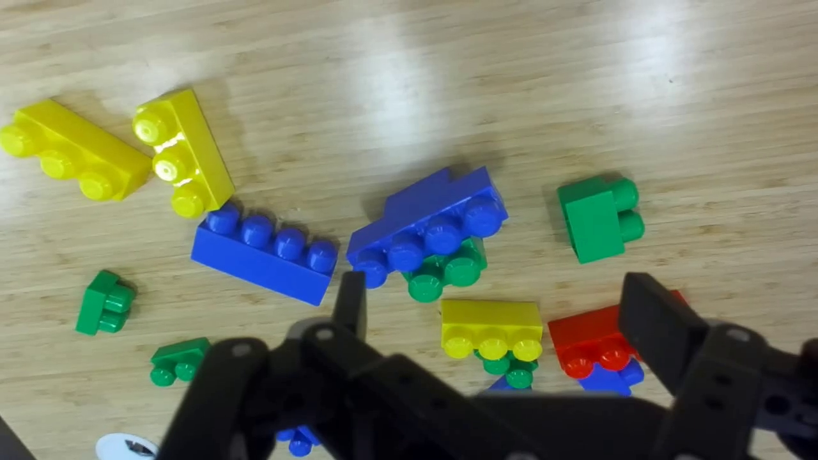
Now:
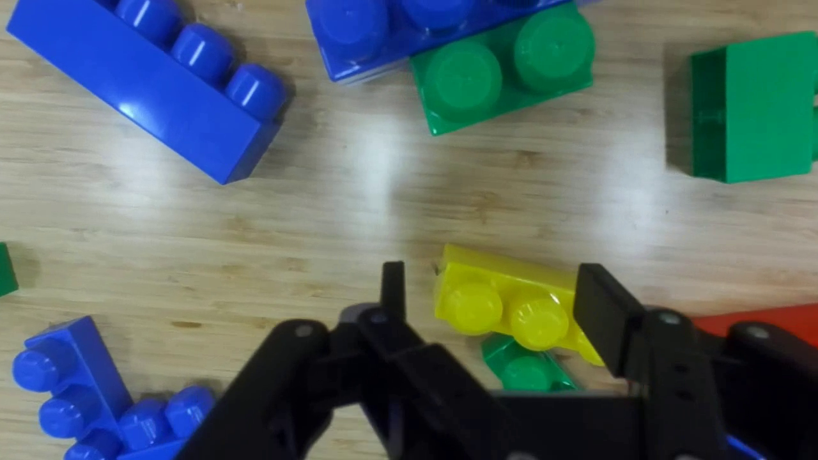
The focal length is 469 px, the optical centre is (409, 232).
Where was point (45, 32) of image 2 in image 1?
[210, 256]
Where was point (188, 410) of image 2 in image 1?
hidden
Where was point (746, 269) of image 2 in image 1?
[614, 285]
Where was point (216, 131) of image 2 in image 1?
[308, 285]
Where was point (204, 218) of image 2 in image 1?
[306, 309]
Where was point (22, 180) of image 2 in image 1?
[205, 307]
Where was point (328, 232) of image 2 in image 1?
[375, 305]
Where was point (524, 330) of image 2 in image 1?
[484, 356]
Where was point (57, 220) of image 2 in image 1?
[229, 322]
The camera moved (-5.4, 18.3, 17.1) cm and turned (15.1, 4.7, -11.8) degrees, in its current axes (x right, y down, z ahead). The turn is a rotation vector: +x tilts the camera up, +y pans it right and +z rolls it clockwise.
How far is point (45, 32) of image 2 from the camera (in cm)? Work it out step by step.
Same point in image 1: (210, 256)
Lens distortion: small
With the camera's turn undone = (210, 256) rotated by (-15.1, -4.7, 11.8) degrees = (140, 337)
Parallax in y = 337 - 32 = 305 px
Pixels from centre = 337 - 232 = 105 px
Depth = (focal length * move down - pixels from centre * move ahead) / parallax = (469 * 18.3 - 105 * 17.1) / 305 = (8582.7 - 1795.5) / 305 = 6787.2 / 305 = 22.3 cm
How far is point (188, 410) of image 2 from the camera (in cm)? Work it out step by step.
Same point in image 1: hidden, so can't triangulate
Depth by eye: about 27.1 cm
